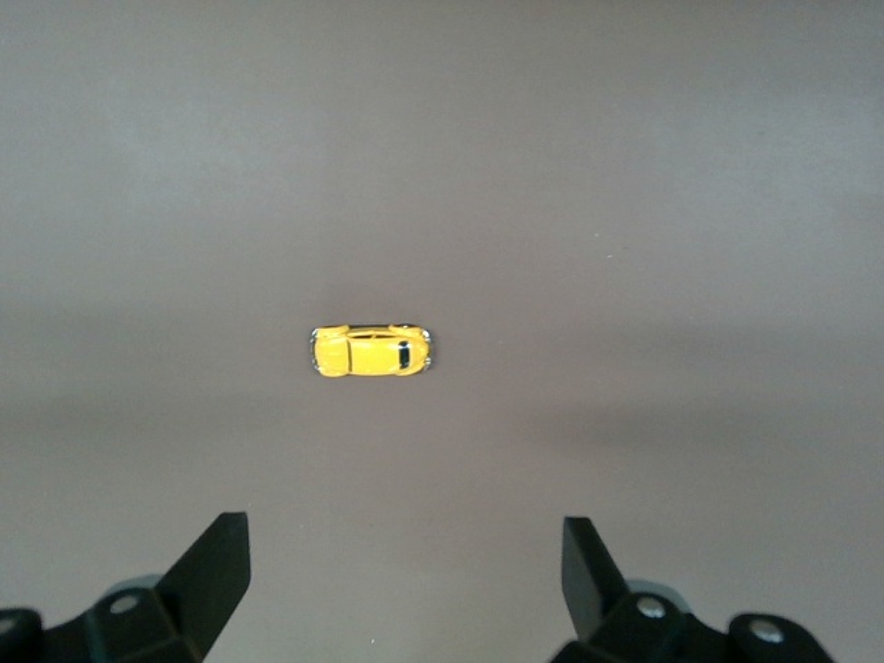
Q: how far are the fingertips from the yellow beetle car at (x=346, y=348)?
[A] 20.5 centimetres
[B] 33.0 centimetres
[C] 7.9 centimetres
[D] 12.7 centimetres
[B] 33.0 centimetres
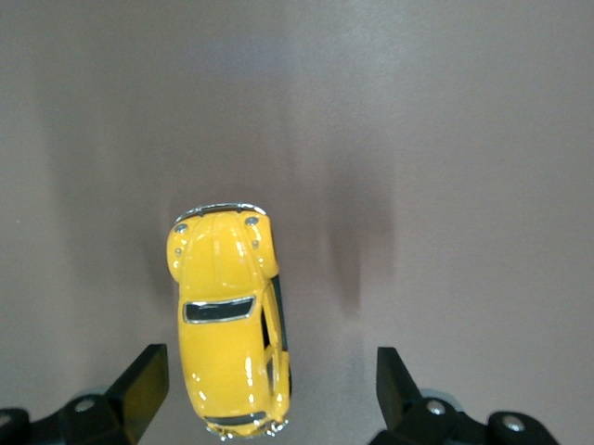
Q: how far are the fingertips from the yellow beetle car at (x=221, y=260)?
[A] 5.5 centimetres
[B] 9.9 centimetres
[A] 5.5 centimetres
